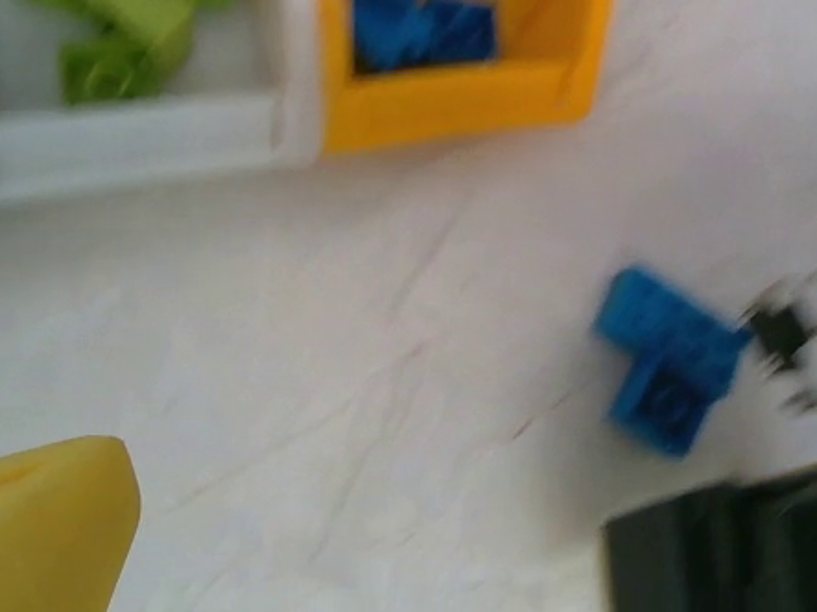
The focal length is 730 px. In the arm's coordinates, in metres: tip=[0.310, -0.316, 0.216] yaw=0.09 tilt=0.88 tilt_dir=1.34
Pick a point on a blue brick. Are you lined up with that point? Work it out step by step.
Blue brick: at (661, 410)
Spot straight below the gripper: (298, 480)
Offset right in the image ≈ 0.144 m
Offset up in the image ≈ 0.027 m
Image right, in the arm's axes = (cos(yaw), sin(yaw)) = (cos(0.09), sin(0.09)) = (0.996, 0.090)
Image up, in the arm's axes = (-sin(yaw), cos(yaw)) = (-0.090, 0.996)
Move = offset right * image right + offset up * image up = 0.144 * (0.996, 0.090) + 0.027 * (-0.090, 0.996) = (0.141, 0.040) m
Goal = tip + move = (0.310, -0.316) + (0.141, 0.040) = (0.451, -0.276) m
Length of the move = sqrt(0.141^2 + 0.040^2) = 0.147 m
Lined up (within 0.02 m)? 0.147 >= 0.02, so no
